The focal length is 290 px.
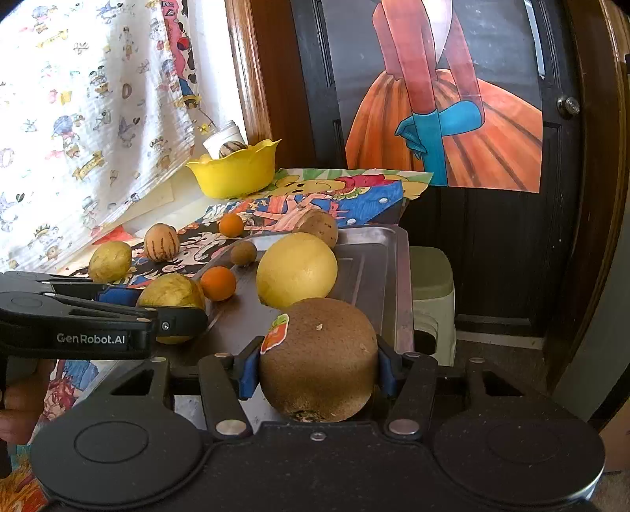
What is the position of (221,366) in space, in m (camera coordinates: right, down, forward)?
(-0.030, 0.030, 0.086)

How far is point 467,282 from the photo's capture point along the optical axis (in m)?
0.896

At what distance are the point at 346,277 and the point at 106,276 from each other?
308mm

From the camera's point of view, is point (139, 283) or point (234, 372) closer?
point (234, 372)

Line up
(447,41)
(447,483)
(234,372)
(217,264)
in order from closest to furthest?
(447,483) < (234,372) < (217,264) < (447,41)

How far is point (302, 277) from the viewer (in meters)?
0.195

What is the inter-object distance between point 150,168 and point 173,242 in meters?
0.274

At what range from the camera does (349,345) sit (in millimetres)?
105

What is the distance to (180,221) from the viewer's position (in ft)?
1.735

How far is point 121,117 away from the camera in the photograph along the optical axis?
42.3 centimetres

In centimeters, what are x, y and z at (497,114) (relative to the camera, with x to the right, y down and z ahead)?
(48.4, -42.2, 59.9)

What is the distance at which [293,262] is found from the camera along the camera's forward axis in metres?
0.197

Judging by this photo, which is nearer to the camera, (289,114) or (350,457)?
(350,457)

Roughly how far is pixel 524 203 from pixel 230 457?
0.921 m

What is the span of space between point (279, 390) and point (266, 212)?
367 mm

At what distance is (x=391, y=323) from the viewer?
0.604ft

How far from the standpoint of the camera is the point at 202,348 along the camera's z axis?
202 mm

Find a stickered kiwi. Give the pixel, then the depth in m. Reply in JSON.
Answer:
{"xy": [319, 358], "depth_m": 0.102}
